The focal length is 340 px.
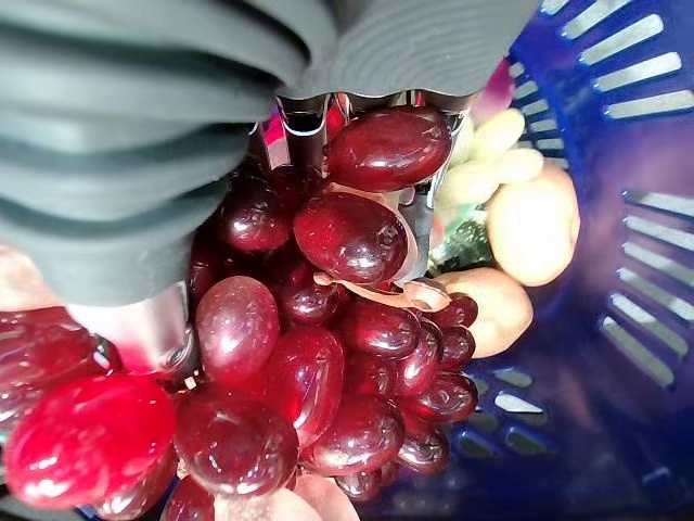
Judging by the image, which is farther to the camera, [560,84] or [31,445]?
[560,84]

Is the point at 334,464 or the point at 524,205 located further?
the point at 524,205

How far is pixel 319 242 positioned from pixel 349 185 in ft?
0.06

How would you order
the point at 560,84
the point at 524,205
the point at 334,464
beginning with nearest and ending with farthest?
the point at 334,464 < the point at 560,84 < the point at 524,205

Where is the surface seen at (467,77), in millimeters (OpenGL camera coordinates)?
(30, 45, -77)

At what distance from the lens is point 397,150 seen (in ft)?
0.27

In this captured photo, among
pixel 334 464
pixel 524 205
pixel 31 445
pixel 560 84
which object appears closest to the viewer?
pixel 31 445

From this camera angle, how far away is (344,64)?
70 millimetres

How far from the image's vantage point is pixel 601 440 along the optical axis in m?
0.20

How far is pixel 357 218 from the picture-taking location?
7.9 centimetres

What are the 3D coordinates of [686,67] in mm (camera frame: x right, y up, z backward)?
(141, 84, -133)

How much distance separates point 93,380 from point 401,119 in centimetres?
9.5

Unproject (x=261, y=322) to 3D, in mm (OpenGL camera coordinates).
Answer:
(-16, -10, -81)

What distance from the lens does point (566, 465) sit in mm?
203

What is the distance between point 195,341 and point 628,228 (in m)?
0.25

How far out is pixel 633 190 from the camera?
0.627ft

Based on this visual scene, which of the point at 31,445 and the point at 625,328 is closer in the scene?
the point at 31,445

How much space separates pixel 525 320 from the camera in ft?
0.93

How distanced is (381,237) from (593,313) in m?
0.24

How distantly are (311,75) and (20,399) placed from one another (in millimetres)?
105

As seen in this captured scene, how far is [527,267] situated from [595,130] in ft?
0.37

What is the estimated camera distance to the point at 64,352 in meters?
0.08

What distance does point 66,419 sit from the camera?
74 millimetres
